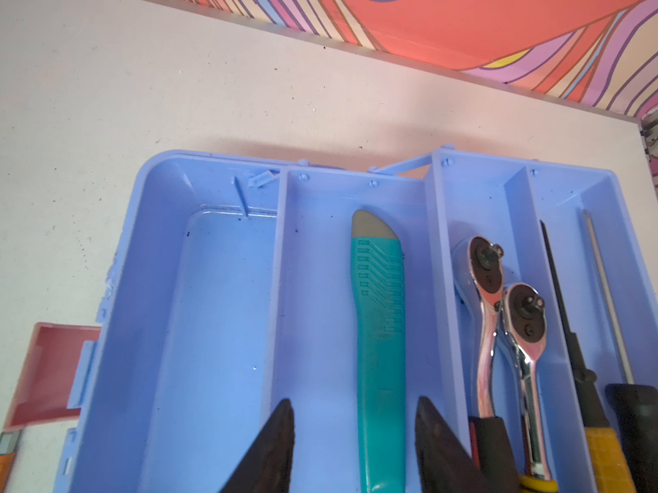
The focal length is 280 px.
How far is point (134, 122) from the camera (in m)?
0.28
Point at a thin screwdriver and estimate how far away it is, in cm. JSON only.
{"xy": [637, 403], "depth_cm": 13.8}
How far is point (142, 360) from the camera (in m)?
0.19
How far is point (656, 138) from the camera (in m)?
0.42
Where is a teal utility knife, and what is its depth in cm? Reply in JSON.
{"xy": [378, 276], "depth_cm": 17.5}
